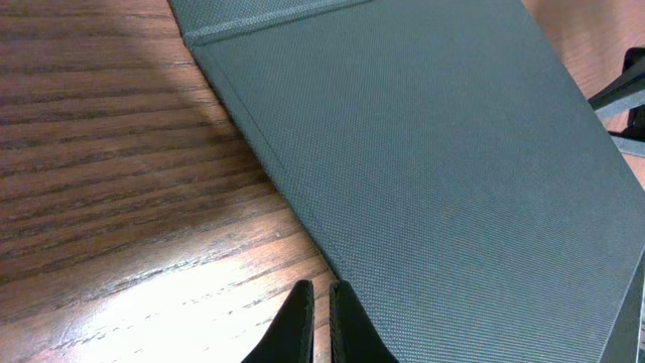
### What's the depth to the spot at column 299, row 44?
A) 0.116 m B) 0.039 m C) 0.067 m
A

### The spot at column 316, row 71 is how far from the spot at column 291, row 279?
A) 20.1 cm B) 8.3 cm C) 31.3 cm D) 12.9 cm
B

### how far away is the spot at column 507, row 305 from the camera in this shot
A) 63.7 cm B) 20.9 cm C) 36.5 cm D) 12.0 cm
D

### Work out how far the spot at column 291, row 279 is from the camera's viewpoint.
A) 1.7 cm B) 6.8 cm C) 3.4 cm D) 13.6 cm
D

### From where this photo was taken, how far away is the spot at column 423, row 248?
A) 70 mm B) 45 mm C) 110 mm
C

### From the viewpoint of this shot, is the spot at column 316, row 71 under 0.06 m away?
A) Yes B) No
B

